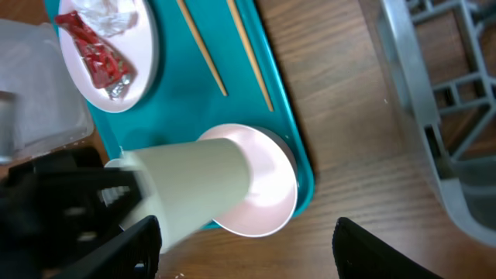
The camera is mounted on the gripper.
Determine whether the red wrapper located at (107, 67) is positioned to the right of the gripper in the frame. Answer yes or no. no
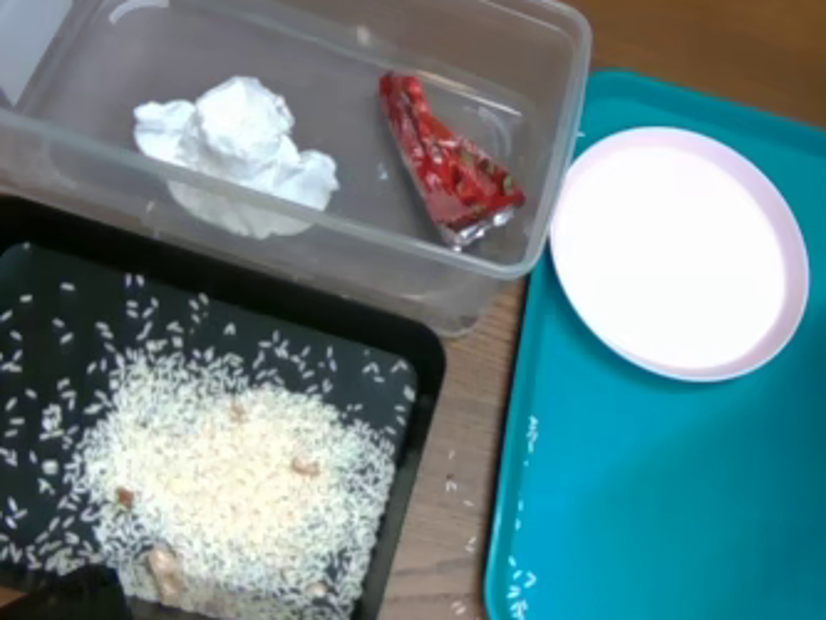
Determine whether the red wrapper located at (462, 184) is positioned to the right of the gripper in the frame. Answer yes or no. no
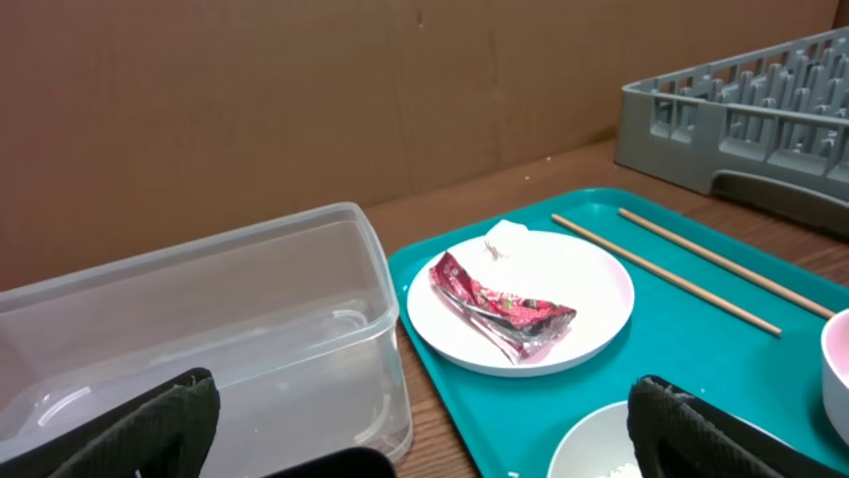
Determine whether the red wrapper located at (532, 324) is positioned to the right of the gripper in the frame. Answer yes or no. yes
